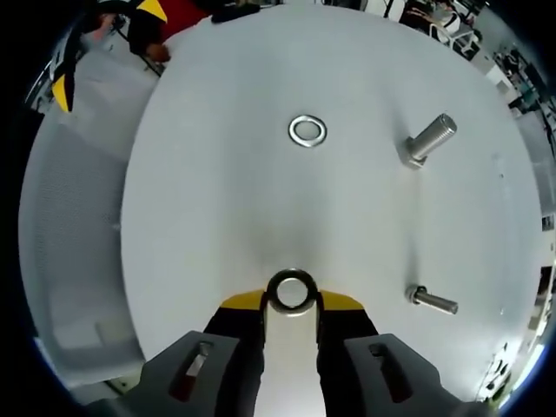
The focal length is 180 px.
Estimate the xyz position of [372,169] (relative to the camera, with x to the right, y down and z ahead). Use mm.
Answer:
(77, -37, 147)

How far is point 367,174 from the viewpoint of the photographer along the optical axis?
0.480 ft

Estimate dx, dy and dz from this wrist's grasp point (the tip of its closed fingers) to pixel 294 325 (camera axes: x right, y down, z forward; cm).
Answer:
(0.3, 3.0, 0.4)

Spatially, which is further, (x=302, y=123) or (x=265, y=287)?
(x=302, y=123)

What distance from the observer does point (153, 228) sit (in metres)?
0.145

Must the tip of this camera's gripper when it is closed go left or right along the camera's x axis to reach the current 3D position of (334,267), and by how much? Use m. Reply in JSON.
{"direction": "right", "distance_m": 0.034}

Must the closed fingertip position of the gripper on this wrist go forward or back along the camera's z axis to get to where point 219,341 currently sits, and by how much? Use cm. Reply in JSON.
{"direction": "back", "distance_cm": 7.0}

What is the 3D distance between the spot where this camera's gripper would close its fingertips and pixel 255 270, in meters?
0.033

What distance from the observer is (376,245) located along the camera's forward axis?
0.137m

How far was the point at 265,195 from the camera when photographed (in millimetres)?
146

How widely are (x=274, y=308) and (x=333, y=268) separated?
0.178ft

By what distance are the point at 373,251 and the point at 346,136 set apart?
4.08 inches

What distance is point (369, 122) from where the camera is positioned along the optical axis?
15.5cm

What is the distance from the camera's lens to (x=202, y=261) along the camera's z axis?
5.49 inches

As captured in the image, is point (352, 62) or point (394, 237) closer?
point (394, 237)

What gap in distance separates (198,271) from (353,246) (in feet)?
0.423

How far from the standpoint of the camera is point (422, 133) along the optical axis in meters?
0.114

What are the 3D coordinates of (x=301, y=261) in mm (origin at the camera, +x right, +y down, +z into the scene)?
(12, 38, 137)

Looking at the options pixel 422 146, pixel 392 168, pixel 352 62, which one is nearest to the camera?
pixel 422 146

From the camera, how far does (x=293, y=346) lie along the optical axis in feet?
0.412

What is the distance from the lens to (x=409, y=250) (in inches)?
5.30

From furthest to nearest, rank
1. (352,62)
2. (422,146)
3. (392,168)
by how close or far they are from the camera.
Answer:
(352,62), (392,168), (422,146)

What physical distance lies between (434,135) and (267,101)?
0.158m

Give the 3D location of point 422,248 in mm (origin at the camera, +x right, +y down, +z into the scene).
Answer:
(128, 34, 134)

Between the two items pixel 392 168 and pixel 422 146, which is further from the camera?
pixel 392 168

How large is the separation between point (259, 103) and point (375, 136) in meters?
0.119
